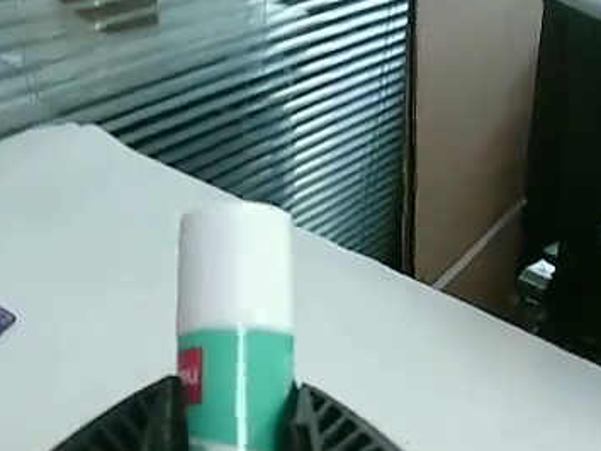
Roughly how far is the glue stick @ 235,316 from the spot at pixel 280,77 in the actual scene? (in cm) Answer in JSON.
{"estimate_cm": 96.7}

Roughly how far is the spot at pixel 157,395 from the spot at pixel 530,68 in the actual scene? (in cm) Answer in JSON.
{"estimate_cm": 149.8}

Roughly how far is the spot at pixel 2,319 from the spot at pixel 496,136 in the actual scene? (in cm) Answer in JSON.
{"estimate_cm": 114.4}

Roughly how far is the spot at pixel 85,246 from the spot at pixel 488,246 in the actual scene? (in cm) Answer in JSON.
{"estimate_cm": 109.0}

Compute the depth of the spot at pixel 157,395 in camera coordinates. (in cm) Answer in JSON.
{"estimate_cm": 13.0}

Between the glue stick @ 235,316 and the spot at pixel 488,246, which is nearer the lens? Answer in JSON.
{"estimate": "glue stick @ 235,316"}

